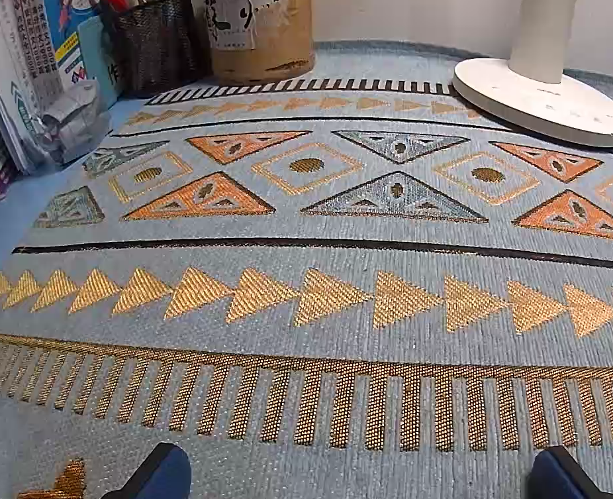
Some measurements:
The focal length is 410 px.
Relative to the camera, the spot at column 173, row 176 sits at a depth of 23 cm.
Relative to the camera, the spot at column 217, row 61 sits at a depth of 34 cm.
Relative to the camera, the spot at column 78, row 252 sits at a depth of 19 cm.
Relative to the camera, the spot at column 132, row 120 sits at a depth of 32 cm.
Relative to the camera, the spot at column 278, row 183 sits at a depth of 21 cm.
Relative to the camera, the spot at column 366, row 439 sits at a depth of 11 cm.
